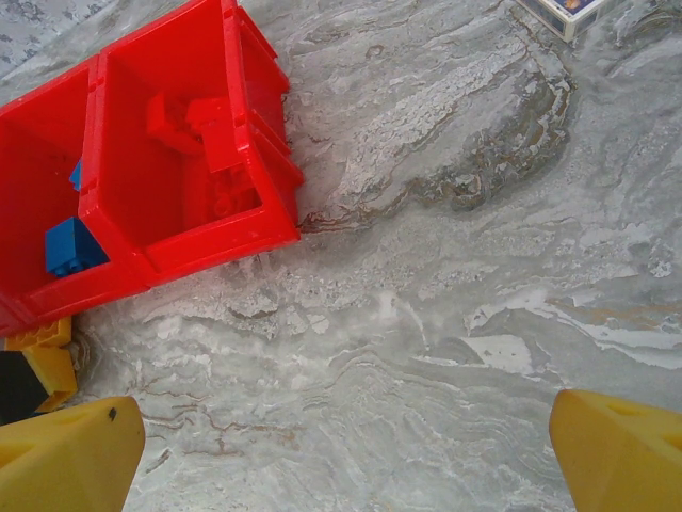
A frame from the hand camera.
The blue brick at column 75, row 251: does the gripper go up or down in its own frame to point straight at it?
Move the gripper down.
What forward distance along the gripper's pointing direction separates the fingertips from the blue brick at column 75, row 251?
Around 22.7 cm forward.
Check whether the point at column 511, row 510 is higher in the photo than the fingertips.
No.
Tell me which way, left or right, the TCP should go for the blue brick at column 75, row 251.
Pretty sure it's left.
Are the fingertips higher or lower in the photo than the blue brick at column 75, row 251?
The fingertips are lower in the photo.
